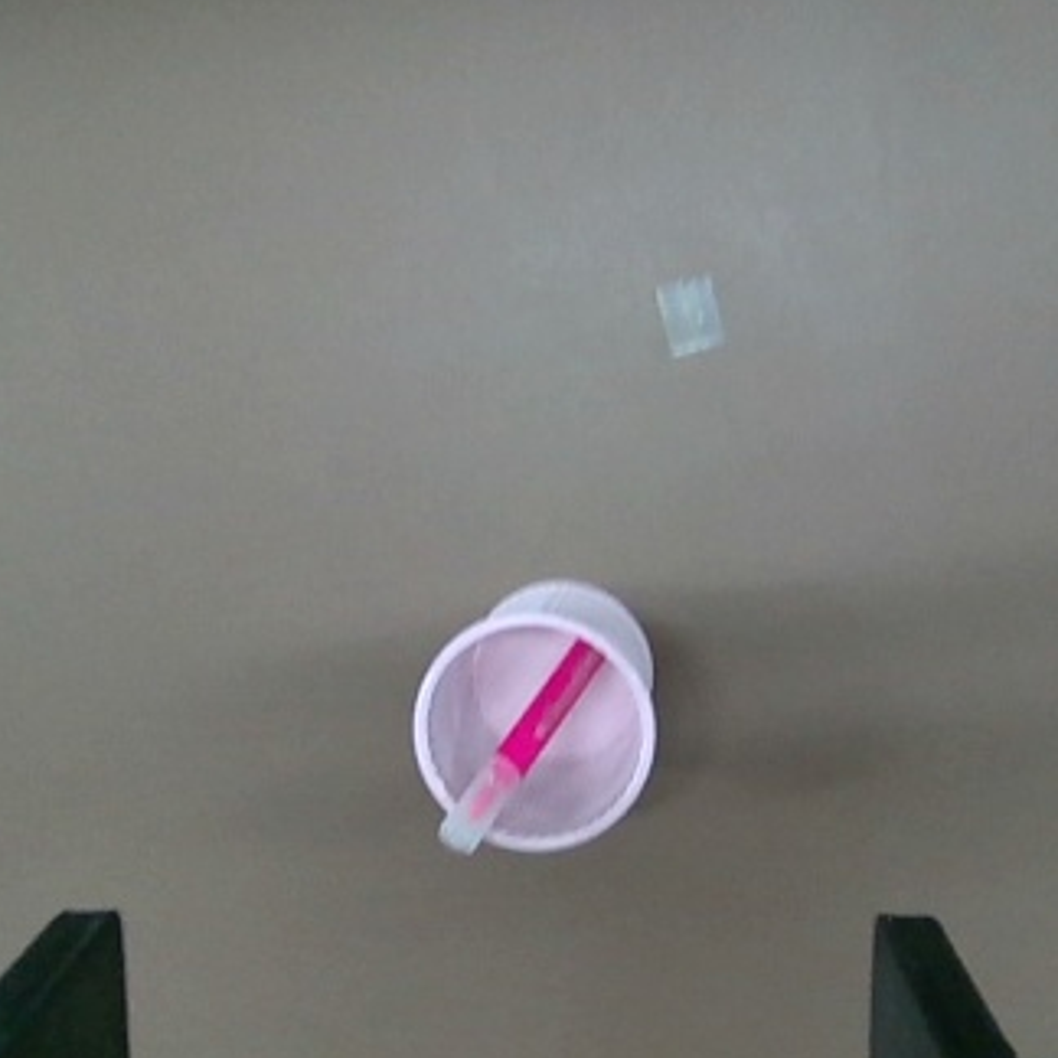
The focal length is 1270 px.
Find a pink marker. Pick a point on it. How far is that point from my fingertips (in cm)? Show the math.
Where the fingertips would meet: pixel (505, 943), depth: about 16.4 cm
Pink marker: pixel (462, 834), depth: about 47.7 cm
Ahead = object depth - fingertip depth = 47.7 - 16.4 = 31.3 cm
Right of the fingertips: about -3.6 cm
Down from the fingertips: about 7.7 cm
Straight-line distance = sqrt(ahead^2 + right^2 + down^2) = sqrt(31.3^2 + (-3.6)^2 + 7.7^2) = 32.4 cm
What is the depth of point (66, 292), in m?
0.56
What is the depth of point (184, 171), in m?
0.56
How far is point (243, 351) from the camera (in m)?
0.56
